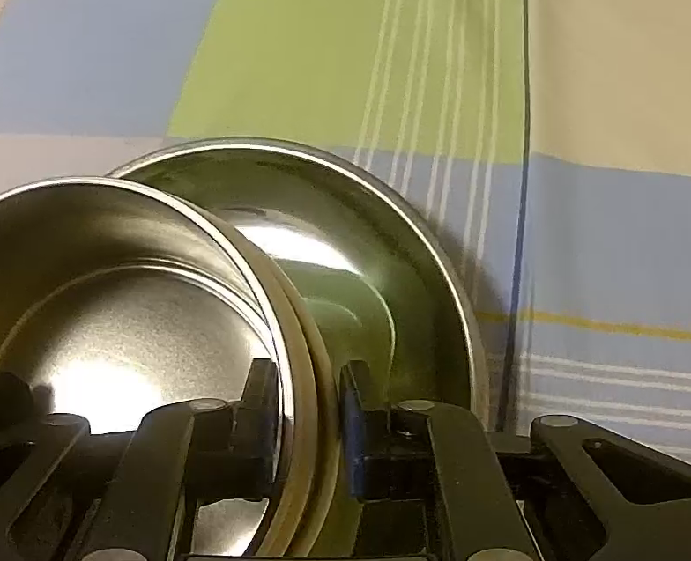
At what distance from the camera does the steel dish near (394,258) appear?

247 mm, roughly.

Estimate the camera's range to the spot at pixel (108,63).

350 mm, roughly.

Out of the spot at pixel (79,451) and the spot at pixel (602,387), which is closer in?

Pretty sure it's the spot at pixel (79,451).

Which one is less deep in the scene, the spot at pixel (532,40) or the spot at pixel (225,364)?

That's the spot at pixel (225,364).

